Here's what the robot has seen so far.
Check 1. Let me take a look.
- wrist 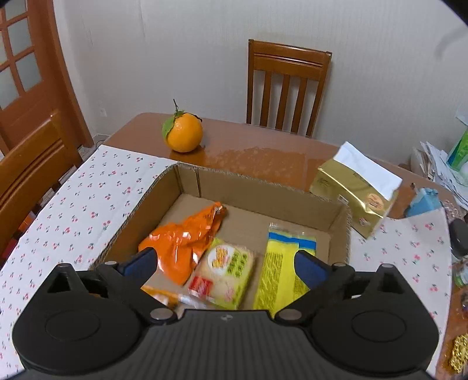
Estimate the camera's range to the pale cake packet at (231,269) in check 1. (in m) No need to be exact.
about 0.24 metres

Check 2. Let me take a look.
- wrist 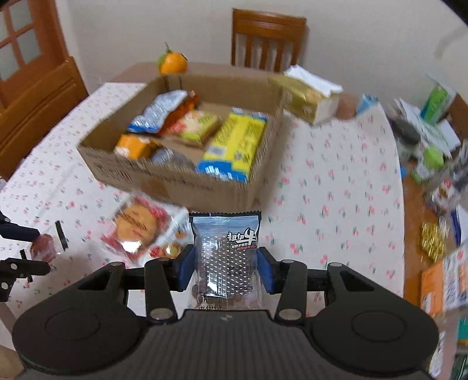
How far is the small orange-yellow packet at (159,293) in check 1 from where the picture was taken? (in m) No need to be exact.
about 0.22 metres

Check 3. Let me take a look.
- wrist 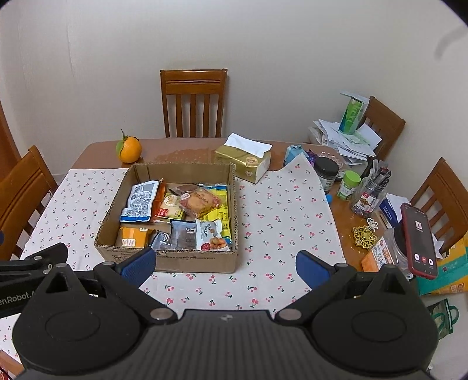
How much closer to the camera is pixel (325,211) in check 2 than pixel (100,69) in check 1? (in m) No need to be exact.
0.95 metres

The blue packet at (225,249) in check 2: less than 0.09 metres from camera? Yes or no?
no

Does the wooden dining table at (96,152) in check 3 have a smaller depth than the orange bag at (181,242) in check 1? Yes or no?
no

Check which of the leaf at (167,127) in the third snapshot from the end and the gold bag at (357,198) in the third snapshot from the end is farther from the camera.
the leaf

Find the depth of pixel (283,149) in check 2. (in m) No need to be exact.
about 0.36 metres

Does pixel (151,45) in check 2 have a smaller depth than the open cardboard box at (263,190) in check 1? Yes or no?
no

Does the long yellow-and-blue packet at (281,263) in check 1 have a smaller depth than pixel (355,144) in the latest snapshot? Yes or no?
yes

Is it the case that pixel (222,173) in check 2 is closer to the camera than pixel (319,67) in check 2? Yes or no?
yes

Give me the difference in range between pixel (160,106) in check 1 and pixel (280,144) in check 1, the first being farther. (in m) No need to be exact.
about 0.89 metres

